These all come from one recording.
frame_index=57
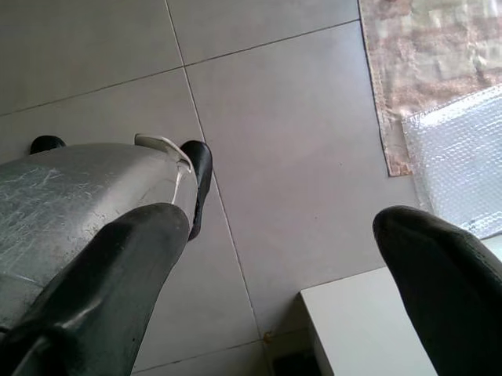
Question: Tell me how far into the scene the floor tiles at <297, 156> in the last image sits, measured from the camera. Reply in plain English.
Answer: The depth at the floor tiles at <297, 156> in the last image is 62.9 centimeters.

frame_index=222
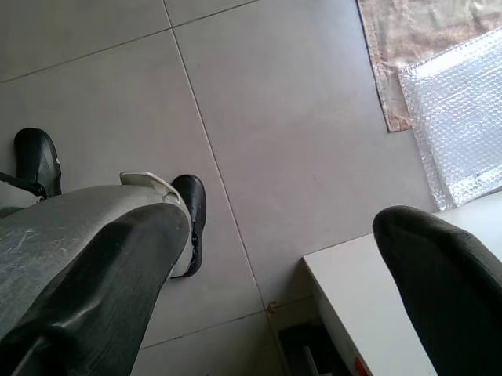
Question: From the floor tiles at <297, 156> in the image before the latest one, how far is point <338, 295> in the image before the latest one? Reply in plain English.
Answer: The estimated distance from point <338, 295> in the image before the latest one to the floor tiles at <297, 156> in the image before the latest one is 28.0 centimeters.

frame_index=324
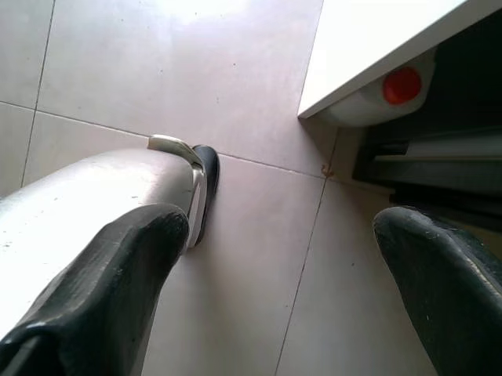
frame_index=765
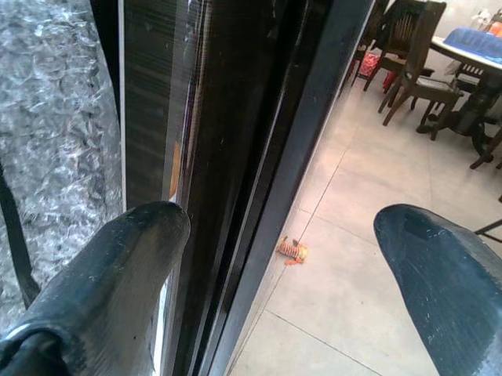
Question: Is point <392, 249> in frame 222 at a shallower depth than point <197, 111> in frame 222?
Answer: Yes.

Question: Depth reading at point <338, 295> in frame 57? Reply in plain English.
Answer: Judging by eye, point <338, 295> in frame 57 is 61.5 centimeters from the camera.

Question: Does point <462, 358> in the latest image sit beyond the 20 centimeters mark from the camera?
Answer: No.

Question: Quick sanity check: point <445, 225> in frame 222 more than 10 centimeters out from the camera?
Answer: No.

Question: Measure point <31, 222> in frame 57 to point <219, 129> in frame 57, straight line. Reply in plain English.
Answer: Measured point to point, point <31, 222> in frame 57 and point <219, 129> in frame 57 are 53.1 centimeters apart.

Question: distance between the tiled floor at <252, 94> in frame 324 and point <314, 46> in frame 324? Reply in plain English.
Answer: As the crow flies, the tiled floor at <252, 94> in frame 324 to point <314, 46> in frame 324 is 14.2 centimeters.

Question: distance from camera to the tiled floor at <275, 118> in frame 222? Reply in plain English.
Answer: From where the picture was taken, the tiled floor at <275, 118> in frame 222 is about 61.2 centimeters away.

